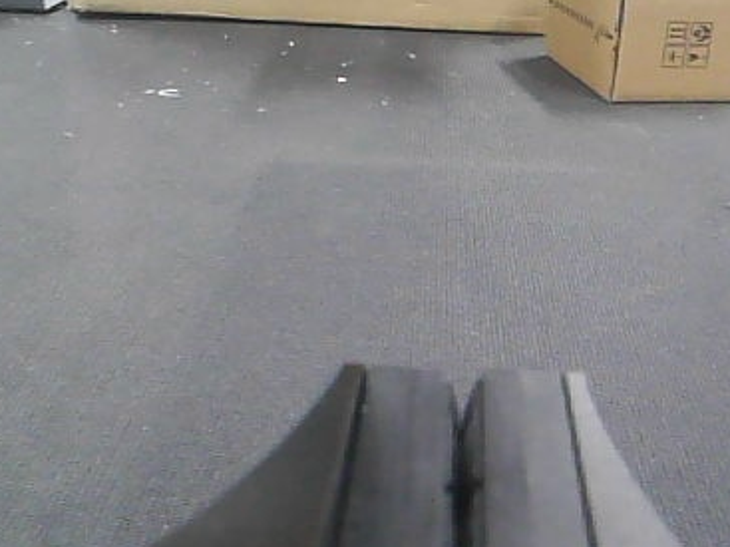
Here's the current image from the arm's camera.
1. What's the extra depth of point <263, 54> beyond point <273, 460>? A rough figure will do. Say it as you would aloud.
seventy-one centimetres
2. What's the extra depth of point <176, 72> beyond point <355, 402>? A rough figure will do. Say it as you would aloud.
sixty-four centimetres
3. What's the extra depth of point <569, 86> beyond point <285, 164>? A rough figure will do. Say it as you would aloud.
seventeen centimetres
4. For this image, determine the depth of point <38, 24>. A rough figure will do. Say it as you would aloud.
eighty-six centimetres
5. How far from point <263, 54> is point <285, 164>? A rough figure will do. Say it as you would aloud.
twenty-six centimetres
